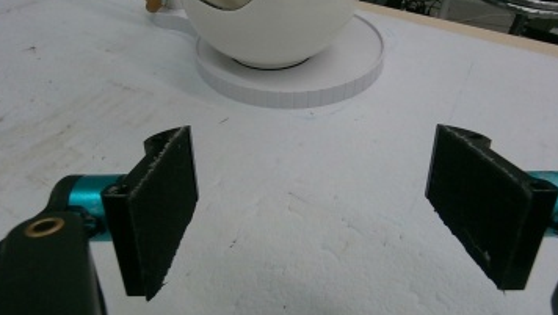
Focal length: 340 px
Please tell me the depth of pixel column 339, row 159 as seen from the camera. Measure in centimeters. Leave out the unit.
21.9
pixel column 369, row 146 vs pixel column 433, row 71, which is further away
pixel column 433, row 71
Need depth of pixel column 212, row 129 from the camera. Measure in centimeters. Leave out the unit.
24.1
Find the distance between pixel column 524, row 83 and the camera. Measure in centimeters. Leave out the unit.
28.1
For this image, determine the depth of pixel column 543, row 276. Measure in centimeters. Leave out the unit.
16.0
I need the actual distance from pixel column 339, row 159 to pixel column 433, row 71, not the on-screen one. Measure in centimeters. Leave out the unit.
14.4
